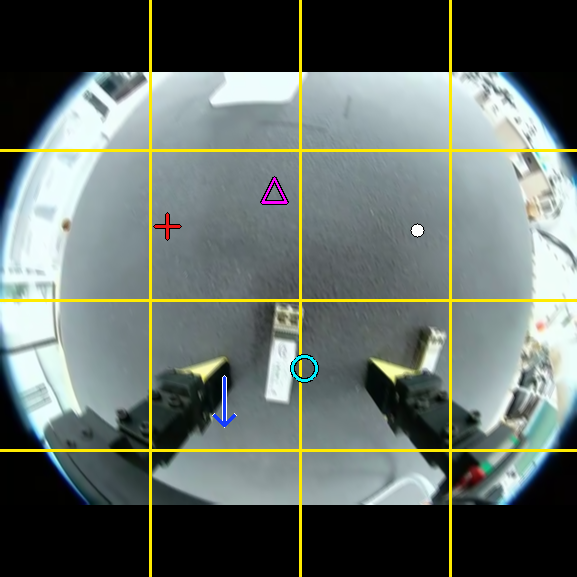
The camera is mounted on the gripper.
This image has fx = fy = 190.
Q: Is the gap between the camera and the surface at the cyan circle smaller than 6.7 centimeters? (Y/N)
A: N
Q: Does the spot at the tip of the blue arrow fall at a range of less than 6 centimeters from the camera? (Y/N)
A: N
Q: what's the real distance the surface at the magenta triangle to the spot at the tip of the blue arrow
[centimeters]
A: I'd say 16.2 centimeters.
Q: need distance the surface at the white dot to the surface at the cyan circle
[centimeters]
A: That's roughly 11.5 centimeters.
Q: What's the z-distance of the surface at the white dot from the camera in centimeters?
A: The surface at the white dot sits about 10.3 centimeters away.
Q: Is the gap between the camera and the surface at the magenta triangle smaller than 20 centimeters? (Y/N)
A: Y
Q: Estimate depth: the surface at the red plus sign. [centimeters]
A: Somewhere near 10.3 centimeters.
